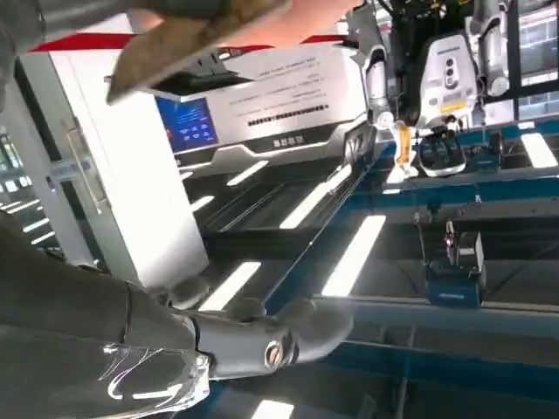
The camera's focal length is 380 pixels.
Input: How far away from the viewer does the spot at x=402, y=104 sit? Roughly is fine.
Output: 179 cm.
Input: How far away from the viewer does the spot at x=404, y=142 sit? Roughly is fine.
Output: 188 cm.
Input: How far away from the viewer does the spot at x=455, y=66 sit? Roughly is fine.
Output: 167 cm.
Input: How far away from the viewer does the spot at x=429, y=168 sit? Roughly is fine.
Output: 192 cm.
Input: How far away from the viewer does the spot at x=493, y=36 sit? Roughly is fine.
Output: 176 cm.
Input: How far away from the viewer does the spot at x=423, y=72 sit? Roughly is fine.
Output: 166 cm.
